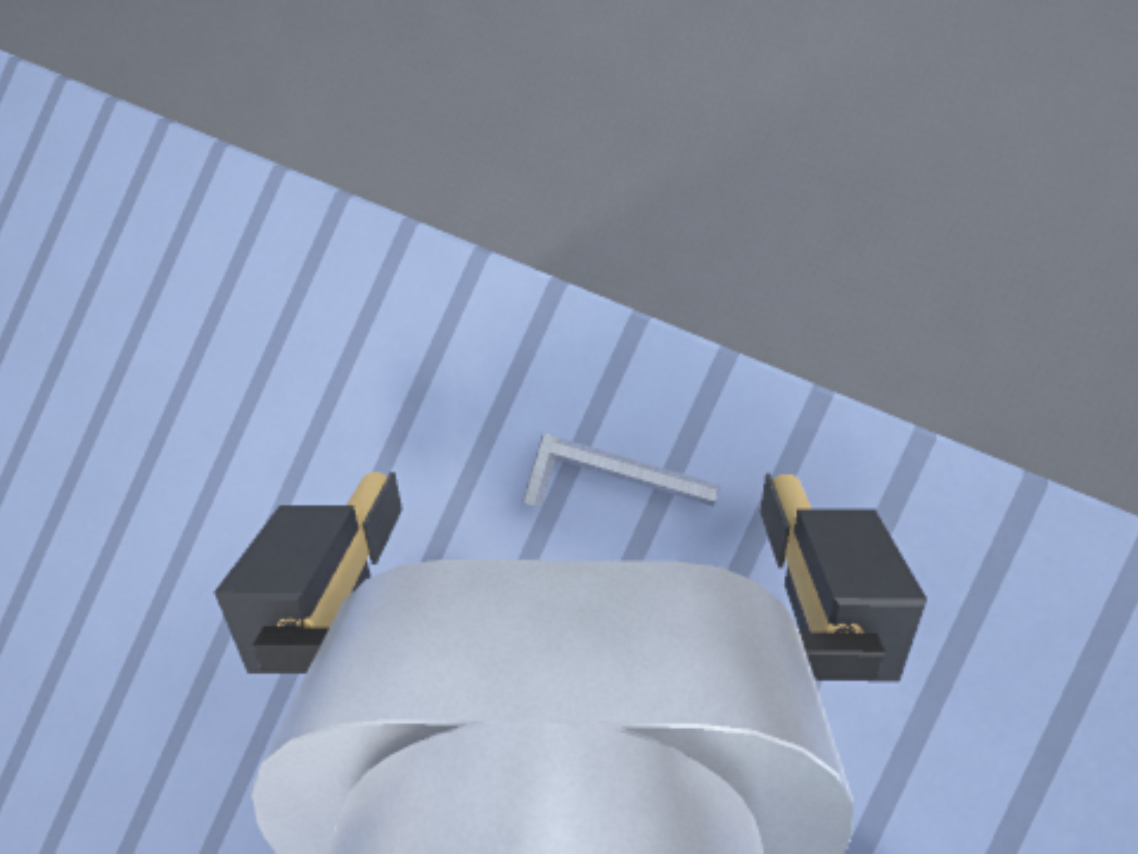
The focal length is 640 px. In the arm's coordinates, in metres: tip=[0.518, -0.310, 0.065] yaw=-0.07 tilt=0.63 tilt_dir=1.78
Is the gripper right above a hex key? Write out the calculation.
Hex key: pixel (615, 468)
Going straight down, the gripper lands at: (597, 490)
Gap right in the picture ≈ 0.007 m
Gap up in the picture ≈ 0.006 m
Picture right, in the arm's axes = (cos(yaw), sin(yaw)) = (cos(-0.07), sin(-0.07)) = (0.998, -0.070)
Picture up, in the arm's axes = (-sin(yaw), cos(yaw)) = (0.070, 0.998)
Move = gap right * picture right + gap up * picture up = 0.007 * (0.998, -0.070) + 0.006 * (0.070, 0.998) = (0.007, 0.005) m
New position = tip + move = (0.518, -0.310) + (0.007, 0.005) = (0.525, -0.305) m
Distance to move = sqrt(0.007^2 + 0.005^2) = 0.009 m
Lined up (within 0.02 m)? 0.009 < 0.02, so yes
